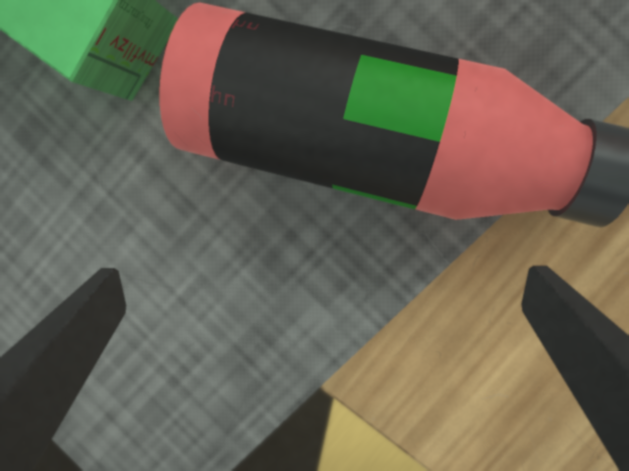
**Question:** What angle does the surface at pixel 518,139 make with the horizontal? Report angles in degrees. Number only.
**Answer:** 22

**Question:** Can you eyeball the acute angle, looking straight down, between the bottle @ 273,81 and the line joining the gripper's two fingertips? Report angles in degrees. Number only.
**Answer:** 14

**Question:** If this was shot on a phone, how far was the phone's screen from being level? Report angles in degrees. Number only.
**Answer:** 10

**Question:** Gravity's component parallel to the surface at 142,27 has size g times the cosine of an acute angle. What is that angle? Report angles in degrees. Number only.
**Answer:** 0

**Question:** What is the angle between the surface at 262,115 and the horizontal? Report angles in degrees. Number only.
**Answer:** 18

